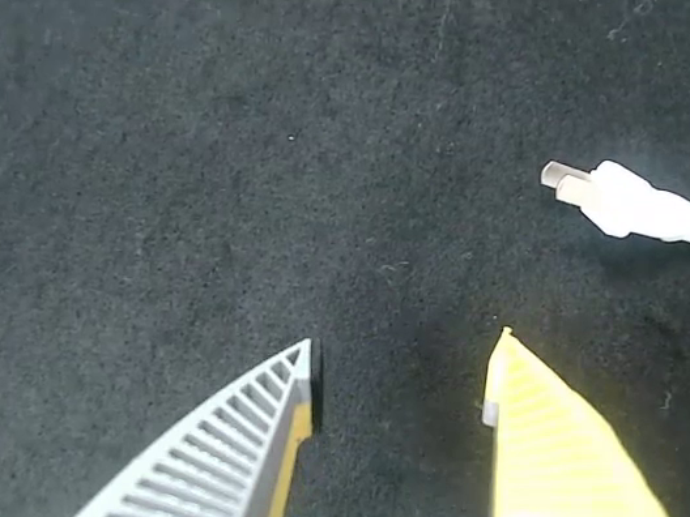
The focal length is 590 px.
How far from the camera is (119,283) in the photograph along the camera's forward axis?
16.5 centimetres

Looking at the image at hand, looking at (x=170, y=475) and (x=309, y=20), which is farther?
(x=309, y=20)

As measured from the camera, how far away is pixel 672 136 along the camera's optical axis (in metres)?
0.161

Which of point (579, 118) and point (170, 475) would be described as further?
point (579, 118)

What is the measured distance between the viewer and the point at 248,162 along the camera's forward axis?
0.167m

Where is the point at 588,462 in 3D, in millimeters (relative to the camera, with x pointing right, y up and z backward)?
(37, -31, -90)

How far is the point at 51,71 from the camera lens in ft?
0.569

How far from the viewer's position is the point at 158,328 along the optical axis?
0.534 feet

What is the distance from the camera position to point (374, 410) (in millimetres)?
157

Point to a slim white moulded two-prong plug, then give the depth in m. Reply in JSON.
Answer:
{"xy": [650, 210], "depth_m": 0.148}

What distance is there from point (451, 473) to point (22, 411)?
0.382 ft

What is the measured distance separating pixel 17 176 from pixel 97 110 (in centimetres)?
2.9

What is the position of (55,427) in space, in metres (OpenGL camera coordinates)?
(-0.078, -0.046, -0.161)

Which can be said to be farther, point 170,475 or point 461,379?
point 461,379

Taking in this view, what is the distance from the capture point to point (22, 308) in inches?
6.53

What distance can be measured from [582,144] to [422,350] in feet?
0.232

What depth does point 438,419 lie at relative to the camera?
0.511 feet
